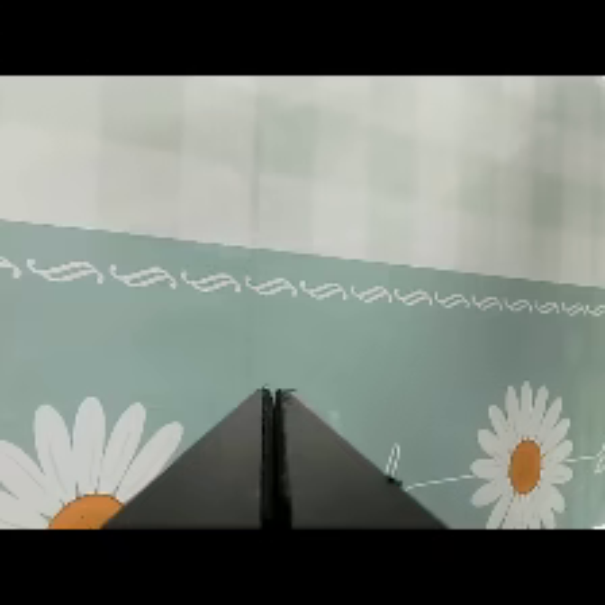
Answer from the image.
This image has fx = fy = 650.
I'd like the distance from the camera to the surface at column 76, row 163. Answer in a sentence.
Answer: The camera is separated from the surface at column 76, row 163 by 26.8 centimeters.
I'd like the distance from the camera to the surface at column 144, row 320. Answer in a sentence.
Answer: The camera is separated from the surface at column 144, row 320 by 28.6 centimeters.
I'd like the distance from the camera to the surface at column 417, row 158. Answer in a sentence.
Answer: The camera is separated from the surface at column 417, row 158 by 38.5 centimeters.
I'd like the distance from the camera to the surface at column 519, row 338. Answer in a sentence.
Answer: The camera is separated from the surface at column 519, row 338 by 44.5 centimeters.
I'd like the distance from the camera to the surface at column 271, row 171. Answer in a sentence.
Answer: The camera is separated from the surface at column 271, row 171 by 32.4 centimeters.
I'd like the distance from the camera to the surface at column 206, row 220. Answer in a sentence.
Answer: The camera is separated from the surface at column 206, row 220 by 30.4 centimeters.
